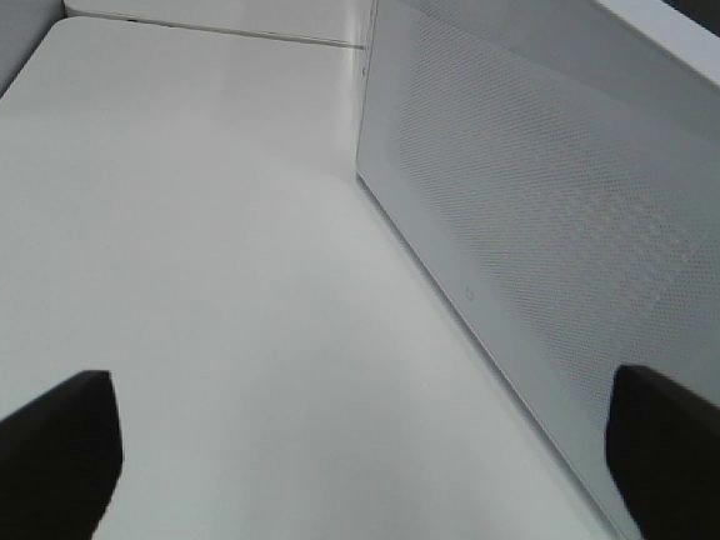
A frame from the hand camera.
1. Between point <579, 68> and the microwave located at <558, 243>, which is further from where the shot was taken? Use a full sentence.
Measured from the camera, the farther of the microwave located at <558, 243> and point <579, 68> is the microwave located at <558, 243>.
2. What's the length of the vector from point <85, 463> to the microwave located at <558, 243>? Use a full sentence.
The distance from point <85, 463> to the microwave located at <558, 243> is 271 millimeters.
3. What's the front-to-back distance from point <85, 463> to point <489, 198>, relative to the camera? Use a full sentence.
Compared with point <85, 463>, point <489, 198> is farther from the lens by 262 millimeters.
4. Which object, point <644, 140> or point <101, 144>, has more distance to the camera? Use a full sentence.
Of point <644, 140> and point <101, 144>, the one sitting further away is point <101, 144>.
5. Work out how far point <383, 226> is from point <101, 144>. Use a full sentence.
The 3D distance between point <383, 226> and point <101, 144> comes to 252 millimeters.
